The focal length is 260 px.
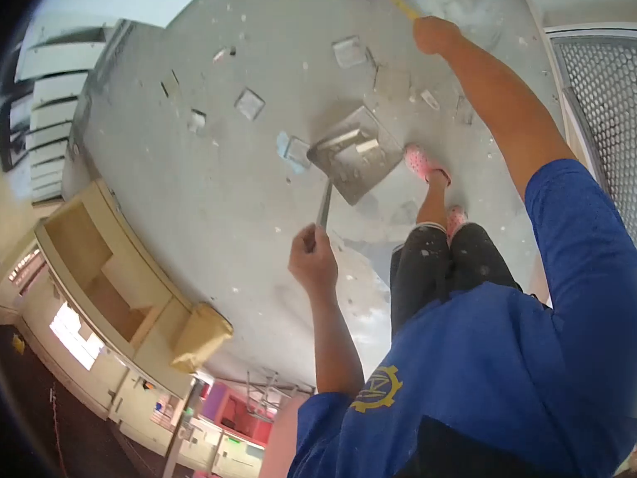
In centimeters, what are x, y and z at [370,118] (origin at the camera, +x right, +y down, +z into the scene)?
(20.5, -51.0, 98.3)

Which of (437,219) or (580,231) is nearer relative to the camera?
(580,231)

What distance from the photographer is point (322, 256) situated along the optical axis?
39.6 cm

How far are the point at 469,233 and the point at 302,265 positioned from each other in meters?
0.637

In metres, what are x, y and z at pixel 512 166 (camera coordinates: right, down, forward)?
(0.197, -0.074, 0.200)

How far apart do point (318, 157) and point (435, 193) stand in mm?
552

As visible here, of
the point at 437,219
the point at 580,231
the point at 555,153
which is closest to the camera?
the point at 580,231

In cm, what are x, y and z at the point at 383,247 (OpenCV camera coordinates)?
(35.5, 5.1, 137.5)

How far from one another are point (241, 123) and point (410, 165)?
0.856 m

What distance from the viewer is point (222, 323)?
242.7 cm

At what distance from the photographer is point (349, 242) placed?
4.541 feet

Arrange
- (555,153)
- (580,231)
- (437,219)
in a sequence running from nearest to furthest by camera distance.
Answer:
(580,231) < (555,153) < (437,219)

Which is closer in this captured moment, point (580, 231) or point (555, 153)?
point (580, 231)

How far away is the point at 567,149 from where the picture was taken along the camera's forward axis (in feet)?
0.488

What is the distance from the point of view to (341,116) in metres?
1.004

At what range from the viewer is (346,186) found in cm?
117.3

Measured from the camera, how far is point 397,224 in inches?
48.86

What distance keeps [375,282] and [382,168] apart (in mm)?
772

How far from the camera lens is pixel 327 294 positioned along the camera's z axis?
0.399 meters

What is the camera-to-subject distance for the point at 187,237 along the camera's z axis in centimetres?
176.0

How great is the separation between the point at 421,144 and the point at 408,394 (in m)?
0.995

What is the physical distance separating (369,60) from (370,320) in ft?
5.434
